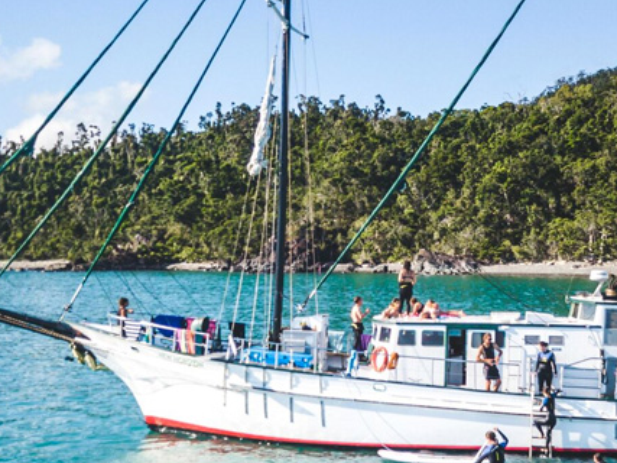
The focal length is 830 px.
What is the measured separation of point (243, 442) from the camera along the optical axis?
25269 mm

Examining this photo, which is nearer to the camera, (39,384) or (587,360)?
(587,360)

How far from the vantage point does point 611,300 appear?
910 inches

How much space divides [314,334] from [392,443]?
386cm

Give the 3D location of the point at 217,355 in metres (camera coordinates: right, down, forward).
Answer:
(-2.55, 3.56, 25.32)

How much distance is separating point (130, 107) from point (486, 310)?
44.9 m

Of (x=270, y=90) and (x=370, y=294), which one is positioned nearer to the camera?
(x=270, y=90)

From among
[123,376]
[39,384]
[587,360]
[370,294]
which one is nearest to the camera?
[587,360]

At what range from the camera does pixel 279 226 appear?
25376 mm

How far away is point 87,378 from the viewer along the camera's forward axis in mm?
40181

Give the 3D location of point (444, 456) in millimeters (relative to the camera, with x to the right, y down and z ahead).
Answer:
(3740, 6120, 22974)

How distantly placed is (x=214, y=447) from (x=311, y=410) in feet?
10.1

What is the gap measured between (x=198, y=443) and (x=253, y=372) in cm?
295

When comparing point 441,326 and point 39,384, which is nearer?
point 441,326

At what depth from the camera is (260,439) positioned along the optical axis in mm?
25071

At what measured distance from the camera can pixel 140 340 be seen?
26.7 m

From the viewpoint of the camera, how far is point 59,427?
29976mm

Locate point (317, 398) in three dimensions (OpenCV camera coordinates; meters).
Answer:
(0.31, 4.66, 24.04)

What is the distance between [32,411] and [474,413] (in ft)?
57.8

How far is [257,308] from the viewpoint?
76238 millimetres

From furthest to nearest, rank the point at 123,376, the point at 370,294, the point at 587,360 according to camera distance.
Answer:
1. the point at 370,294
2. the point at 123,376
3. the point at 587,360

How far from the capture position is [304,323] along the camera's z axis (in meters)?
26.0

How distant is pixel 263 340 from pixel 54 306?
54.8m
